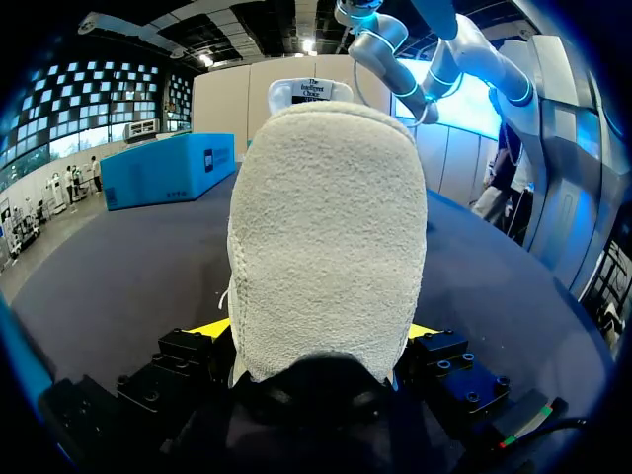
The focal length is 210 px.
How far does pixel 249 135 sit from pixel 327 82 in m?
2.404

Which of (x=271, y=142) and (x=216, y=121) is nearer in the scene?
(x=271, y=142)

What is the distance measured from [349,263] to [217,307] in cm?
13.2

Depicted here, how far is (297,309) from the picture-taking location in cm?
5.5

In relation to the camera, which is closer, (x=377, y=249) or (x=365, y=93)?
(x=377, y=249)

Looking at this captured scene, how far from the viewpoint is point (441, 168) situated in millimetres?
2064

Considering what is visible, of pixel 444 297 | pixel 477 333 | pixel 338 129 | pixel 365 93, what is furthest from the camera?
pixel 365 93

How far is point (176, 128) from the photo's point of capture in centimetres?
358.7

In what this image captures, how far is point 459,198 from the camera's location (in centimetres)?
223.6

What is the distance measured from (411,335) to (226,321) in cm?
8.8

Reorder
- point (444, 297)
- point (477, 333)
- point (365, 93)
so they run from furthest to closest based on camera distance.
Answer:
point (365, 93)
point (444, 297)
point (477, 333)

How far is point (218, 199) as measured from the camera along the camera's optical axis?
38.2cm

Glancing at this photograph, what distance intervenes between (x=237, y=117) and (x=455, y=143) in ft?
8.633

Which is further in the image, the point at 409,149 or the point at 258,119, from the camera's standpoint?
the point at 258,119

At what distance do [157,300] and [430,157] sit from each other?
260.1 cm

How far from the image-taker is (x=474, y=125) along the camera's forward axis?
1.210 m

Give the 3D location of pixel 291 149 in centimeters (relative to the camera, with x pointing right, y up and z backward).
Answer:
(-0.6, 2.3, -4.9)

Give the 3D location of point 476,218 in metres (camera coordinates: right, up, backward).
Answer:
(0.371, 0.053, -0.370)

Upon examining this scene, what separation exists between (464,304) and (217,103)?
2814mm

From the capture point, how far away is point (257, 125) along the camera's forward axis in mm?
2069

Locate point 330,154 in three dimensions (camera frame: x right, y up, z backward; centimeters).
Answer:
(0.4, 2.2, -4.8)

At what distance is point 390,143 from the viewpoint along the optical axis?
0.049 m

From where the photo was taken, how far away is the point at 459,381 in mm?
43
